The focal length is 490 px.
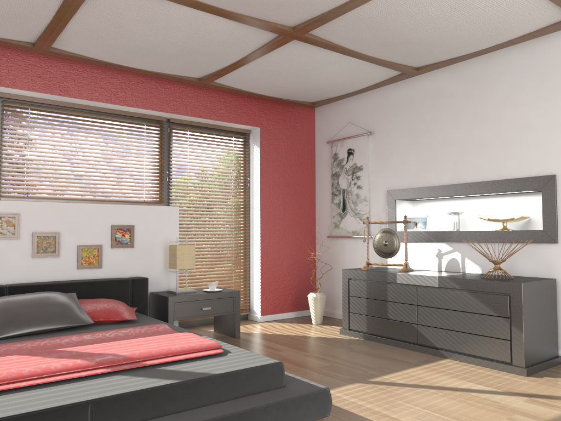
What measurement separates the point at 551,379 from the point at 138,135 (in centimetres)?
391

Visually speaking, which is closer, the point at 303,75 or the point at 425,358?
the point at 425,358

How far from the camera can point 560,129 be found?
3593 mm

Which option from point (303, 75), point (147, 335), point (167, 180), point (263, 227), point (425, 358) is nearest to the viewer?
point (147, 335)

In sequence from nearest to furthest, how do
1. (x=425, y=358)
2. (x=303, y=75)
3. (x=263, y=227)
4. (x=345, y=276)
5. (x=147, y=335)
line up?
(x=147, y=335) → (x=425, y=358) → (x=303, y=75) → (x=345, y=276) → (x=263, y=227)

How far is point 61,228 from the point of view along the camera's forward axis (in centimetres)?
395

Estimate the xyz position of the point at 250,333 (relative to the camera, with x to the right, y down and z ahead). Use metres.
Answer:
(-0.28, 1.16, 4.59)

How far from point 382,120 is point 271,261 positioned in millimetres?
1900

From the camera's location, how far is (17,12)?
3.08 meters

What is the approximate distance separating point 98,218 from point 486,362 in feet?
10.6

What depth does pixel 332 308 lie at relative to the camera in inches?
216

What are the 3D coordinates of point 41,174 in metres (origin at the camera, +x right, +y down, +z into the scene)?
(-2.06, -0.31, 4.19)

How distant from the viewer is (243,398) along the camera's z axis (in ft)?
7.26

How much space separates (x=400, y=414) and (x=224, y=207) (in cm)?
315

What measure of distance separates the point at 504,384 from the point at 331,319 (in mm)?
2450

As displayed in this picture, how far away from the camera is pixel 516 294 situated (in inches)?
128

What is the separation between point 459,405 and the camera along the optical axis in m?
2.64

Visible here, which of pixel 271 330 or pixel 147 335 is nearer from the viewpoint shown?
pixel 147 335

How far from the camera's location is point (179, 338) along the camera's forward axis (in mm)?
2698

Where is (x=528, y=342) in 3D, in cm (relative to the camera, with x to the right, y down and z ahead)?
(166, 88, 325)

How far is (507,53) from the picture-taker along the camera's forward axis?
3.94 meters

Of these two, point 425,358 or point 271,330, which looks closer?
point 425,358

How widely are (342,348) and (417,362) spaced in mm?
657
